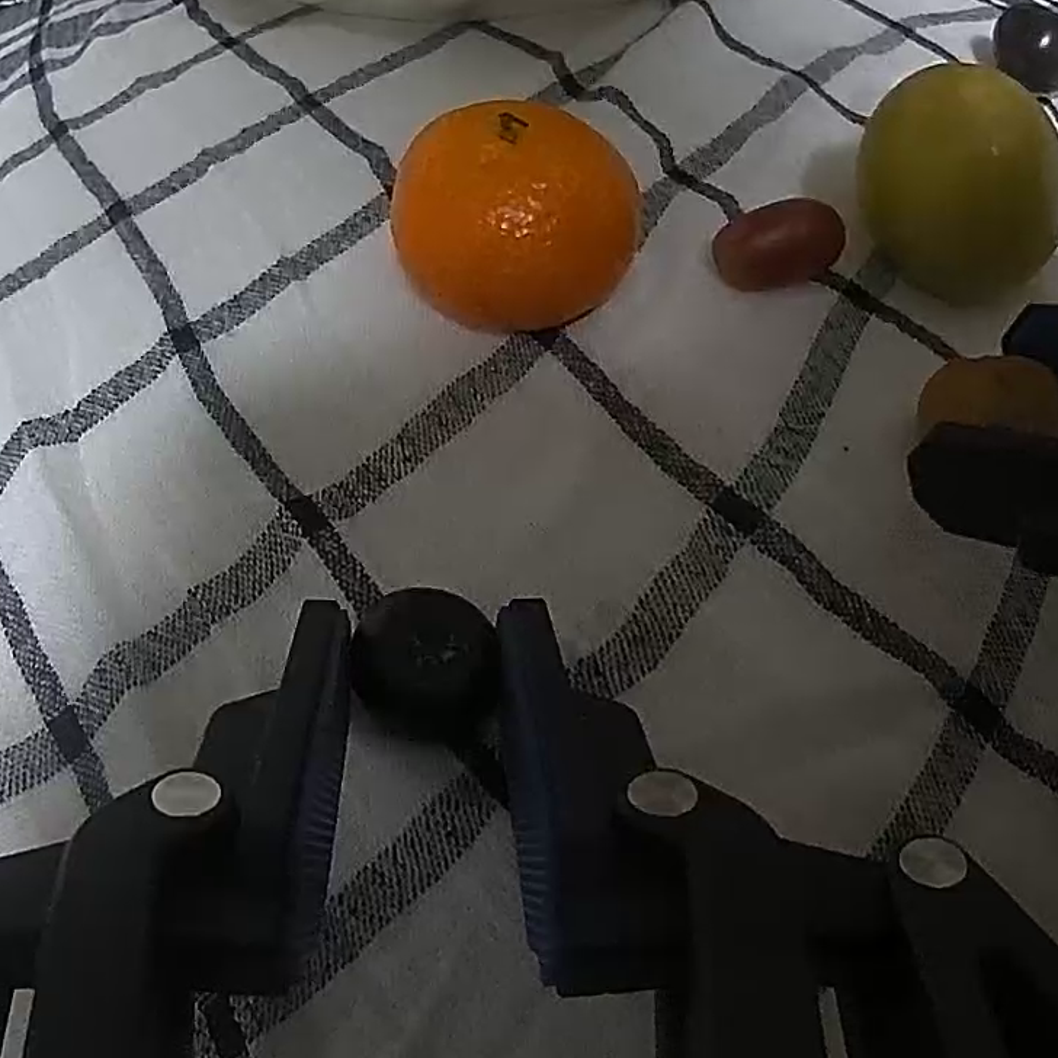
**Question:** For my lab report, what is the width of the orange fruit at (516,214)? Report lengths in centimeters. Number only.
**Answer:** 4.5

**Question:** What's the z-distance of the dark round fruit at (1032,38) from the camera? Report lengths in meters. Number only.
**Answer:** 0.203

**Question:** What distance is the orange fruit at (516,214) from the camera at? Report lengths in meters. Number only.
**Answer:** 0.149

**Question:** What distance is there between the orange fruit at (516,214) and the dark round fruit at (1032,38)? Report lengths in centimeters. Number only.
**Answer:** 18.9

